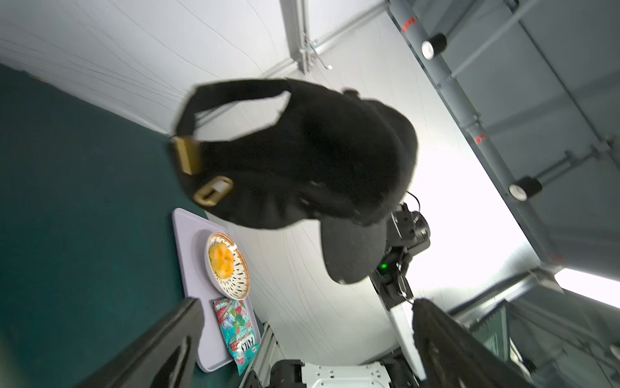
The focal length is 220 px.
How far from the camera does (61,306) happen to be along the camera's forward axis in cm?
28.4

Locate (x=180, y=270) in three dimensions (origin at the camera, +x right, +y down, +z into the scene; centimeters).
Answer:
(-29.5, 18.2, 51.0)

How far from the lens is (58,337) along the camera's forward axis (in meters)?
0.268

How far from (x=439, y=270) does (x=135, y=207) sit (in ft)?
2.993

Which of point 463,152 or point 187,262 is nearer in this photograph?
point 187,262

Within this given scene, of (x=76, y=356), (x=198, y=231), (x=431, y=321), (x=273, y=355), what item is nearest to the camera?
(x=431, y=321)

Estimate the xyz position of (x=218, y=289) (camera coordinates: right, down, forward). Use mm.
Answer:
(-228, 247, 562)

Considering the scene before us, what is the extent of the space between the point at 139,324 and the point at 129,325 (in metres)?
0.018

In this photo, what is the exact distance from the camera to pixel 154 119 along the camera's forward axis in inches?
27.40

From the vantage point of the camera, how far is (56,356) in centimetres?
25.9

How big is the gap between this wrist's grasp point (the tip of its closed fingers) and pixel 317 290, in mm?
738

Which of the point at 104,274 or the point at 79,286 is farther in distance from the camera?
the point at 104,274

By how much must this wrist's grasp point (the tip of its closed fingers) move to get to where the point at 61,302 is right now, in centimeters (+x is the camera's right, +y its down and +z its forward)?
(-32.3, 9.2, 19.1)

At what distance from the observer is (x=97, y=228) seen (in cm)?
37.7

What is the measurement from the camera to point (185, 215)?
613 millimetres

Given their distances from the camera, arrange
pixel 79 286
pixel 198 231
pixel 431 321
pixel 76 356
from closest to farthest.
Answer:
pixel 431 321 < pixel 76 356 < pixel 79 286 < pixel 198 231

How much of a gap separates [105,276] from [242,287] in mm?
377

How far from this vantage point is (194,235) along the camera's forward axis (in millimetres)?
612

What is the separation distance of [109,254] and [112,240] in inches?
1.05

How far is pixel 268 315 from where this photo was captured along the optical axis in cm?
77.6

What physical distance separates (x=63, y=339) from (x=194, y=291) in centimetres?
24.8

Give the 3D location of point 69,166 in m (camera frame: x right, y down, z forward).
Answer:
(-0.423, -0.035, 0.387)

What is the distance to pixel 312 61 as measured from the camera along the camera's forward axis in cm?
80.0

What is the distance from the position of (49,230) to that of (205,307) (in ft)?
1.044

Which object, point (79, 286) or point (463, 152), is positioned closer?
point (79, 286)

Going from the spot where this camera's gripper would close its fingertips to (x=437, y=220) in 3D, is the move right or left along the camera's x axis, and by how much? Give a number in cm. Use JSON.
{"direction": "right", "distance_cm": 46.2}

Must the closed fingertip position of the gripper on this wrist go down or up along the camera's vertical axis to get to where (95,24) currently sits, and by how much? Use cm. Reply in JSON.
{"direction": "up", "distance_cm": 34.1}
